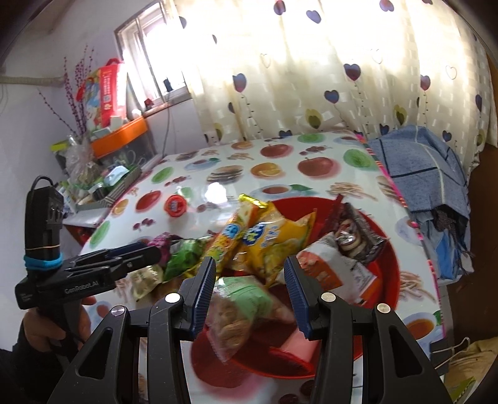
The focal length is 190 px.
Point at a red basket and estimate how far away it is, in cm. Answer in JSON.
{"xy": [389, 258], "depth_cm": 15.7}
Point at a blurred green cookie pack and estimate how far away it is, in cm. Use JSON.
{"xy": [240, 310], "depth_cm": 13.7}
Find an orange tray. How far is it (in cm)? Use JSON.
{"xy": [121, 136], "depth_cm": 61.3}
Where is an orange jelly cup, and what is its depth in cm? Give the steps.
Pixel: (176, 205)
Opposite edges: (167, 214), (184, 198)
Apparent size = √((184 − 167)² + (214 − 198)²) = 23 px
Actual size ≈ 4.8 cm
Depth = focal length × actual size / apparent size = 190 × 4.8 / 23 = 39.7 cm
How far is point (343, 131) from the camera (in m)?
0.515
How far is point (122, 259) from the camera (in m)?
0.147
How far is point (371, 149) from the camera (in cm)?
43.1
